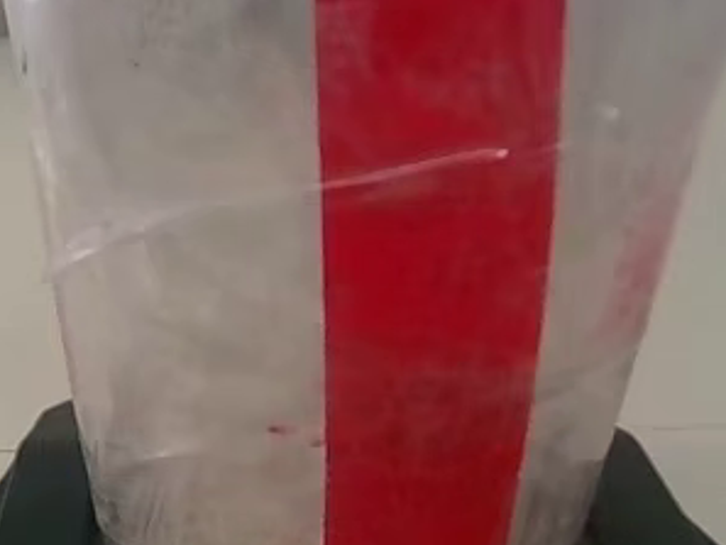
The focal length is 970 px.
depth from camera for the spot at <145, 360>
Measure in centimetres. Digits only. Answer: 5.8
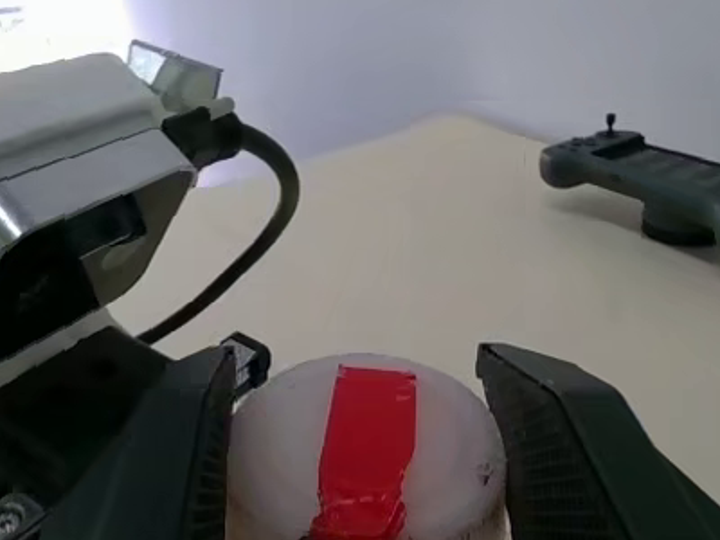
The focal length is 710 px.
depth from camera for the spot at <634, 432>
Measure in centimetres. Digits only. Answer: 7.3
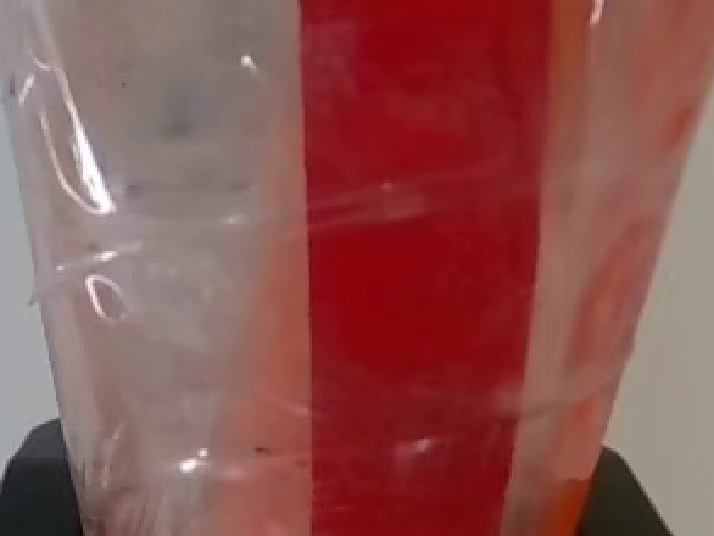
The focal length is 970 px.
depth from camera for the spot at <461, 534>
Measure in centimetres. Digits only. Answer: 6.4
